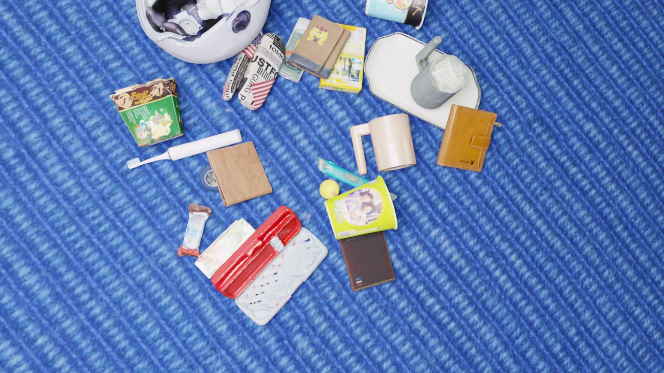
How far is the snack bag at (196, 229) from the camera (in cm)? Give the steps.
Edge pixels: (201, 205), (188, 255)
Physical size ~ 9.8 cm
Apparent size = sqrt((201 - 188)**2 + (255 - 205)**2) = 52 px
Focal length ~ 480 px
Distance = focal length * physical size / apparent size = 480 * 9.8 / 52 = 90.5 cm
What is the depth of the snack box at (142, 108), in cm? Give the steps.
Edge pixels: (112, 101), (176, 82)
Physical size ~ 12.5 cm
Apparent size = sqrt((176 - 112)**2 + (101 - 82)**2) = 67 px
Distance = focal length * physical size / apparent size = 480 * 12.5 / 67 = 89.6 cm
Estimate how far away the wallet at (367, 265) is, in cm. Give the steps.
Edge pixels: (361, 235), (374, 286)
Physical size ~ 10.7 cm
Apparent size = sqrt((374 - 361)**2 + (286 - 235)**2) = 53 px
Distance = focal length * physical size / apparent size = 480 * 10.7 / 53 = 96.9 cm
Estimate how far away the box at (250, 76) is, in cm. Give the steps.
Edge pixels: (273, 33), (242, 104)
Physical size ~ 15.7 cm
Apparent size = sqrt((273 - 242)**2 + (104 - 33)**2) = 77 px
Distance = focal length * physical size / apparent size = 480 * 15.7 / 77 = 97.9 cm
